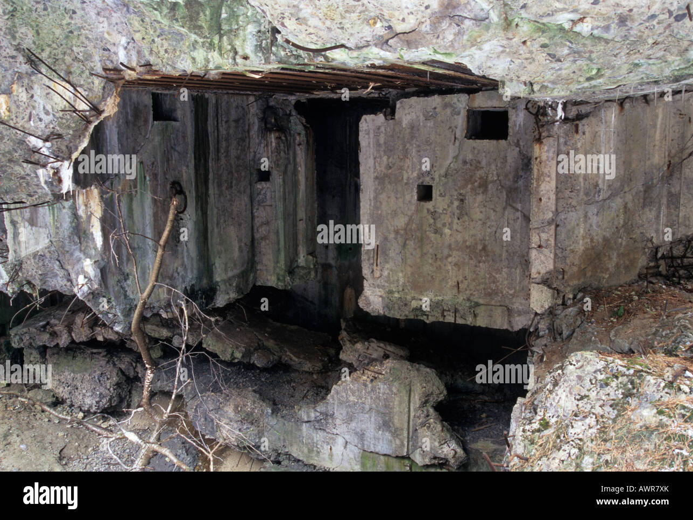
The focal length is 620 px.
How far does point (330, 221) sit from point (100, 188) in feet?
12.6

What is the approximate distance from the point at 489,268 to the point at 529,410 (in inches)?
84.9

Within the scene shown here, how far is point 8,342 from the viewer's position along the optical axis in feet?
29.4

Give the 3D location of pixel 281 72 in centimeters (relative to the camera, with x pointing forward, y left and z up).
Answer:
(469, 50, 142)

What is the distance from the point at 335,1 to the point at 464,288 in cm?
390

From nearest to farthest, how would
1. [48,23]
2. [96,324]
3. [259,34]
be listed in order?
[259,34]
[48,23]
[96,324]

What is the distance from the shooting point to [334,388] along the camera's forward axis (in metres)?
7.12

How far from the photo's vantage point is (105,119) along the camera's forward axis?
6037 millimetres

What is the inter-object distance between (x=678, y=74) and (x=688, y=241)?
111 inches

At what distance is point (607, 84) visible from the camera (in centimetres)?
398

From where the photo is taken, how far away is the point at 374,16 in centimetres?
337

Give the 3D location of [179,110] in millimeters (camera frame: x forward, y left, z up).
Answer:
(6850, 1854, 1657)

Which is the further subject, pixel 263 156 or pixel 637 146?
pixel 263 156

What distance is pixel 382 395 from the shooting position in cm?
686

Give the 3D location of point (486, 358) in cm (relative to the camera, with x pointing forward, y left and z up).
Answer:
(818, -185, -130)

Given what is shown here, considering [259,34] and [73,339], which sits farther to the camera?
[73,339]

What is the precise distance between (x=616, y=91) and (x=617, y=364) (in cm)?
205

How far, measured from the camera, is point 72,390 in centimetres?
822

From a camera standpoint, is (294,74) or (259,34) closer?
(259,34)

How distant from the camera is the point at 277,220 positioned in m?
8.16

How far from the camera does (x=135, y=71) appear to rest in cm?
453

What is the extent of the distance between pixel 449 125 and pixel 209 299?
3.48 metres

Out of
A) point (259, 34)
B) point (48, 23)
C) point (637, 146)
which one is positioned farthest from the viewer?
point (637, 146)
